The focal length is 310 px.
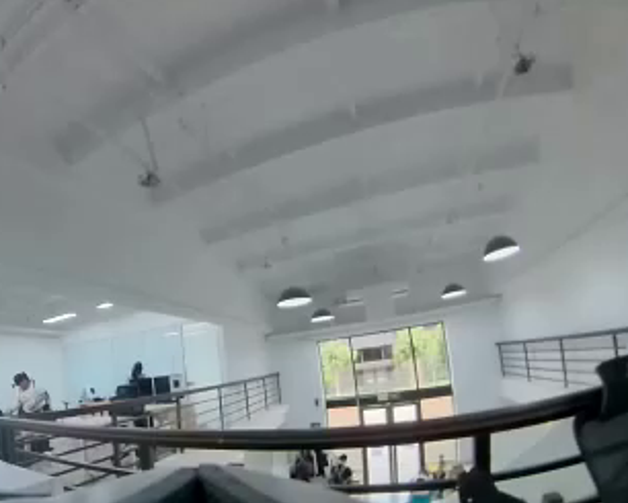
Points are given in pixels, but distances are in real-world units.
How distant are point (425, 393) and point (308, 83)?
6586 millimetres

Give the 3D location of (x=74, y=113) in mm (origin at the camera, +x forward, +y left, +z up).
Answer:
(2216, 2026, 1384)

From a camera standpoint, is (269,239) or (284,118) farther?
(269,239)

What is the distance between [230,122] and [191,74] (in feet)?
2.849

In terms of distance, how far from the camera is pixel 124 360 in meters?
4.993

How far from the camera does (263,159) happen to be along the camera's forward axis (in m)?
3.744

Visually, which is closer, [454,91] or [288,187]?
[454,91]

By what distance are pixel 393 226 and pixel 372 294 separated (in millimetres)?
1914

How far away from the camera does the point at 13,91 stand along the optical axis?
1.693 meters

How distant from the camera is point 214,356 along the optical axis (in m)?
5.319

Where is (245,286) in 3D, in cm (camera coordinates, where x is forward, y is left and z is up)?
(646.8, 142.2, -72.3)

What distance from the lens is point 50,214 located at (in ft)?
7.622

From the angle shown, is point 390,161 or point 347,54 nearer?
point 347,54

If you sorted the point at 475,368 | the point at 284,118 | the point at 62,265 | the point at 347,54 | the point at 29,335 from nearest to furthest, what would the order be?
the point at 62,265 < the point at 347,54 < the point at 284,118 < the point at 29,335 < the point at 475,368

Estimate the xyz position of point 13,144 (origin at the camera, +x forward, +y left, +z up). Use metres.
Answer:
(1.982, 2.628, 1.176)

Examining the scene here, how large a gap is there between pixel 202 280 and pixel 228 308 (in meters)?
0.928

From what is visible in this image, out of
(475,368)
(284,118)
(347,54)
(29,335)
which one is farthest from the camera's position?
(475,368)

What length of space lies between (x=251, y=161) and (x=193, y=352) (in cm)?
367.9

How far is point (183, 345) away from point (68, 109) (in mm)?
4484

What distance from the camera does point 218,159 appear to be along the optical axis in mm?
3781

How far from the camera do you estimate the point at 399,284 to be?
7353mm

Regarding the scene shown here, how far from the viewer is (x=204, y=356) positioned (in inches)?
208.75

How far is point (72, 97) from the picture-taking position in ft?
6.860
